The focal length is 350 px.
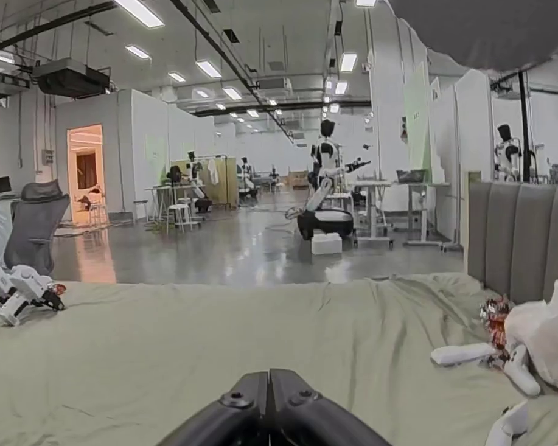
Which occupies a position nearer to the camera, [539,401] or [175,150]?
[539,401]

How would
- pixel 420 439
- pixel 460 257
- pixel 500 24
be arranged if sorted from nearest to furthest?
pixel 420 439 → pixel 500 24 → pixel 460 257

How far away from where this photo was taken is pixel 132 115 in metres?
6.649

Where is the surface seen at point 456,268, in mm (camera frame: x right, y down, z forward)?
(1555, 399, 2775)

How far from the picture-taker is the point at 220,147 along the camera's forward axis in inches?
292.80

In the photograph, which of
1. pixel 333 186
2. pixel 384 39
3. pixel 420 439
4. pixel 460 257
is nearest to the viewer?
pixel 420 439

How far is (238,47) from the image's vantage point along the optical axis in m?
7.550

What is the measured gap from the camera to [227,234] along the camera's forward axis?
201.48 inches

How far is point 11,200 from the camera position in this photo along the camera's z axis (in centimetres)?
248.8

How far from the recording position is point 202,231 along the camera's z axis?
215.03 inches

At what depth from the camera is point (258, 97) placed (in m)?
7.169

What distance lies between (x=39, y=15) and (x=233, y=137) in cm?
521.2

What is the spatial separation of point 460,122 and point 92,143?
7147 millimetres

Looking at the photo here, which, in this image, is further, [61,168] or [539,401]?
[61,168]

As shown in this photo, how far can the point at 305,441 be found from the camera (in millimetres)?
72

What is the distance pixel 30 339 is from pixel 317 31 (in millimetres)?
8164

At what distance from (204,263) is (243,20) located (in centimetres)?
613.4

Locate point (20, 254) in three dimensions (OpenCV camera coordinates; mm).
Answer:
(-1748, 213, 1921)

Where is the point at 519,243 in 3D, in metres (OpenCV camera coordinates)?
(0.665, 0.055, 0.807)

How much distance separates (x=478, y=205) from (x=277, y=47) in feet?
24.920

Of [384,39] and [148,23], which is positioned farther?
[384,39]

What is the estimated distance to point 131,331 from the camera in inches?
34.32

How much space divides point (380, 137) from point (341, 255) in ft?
9.896
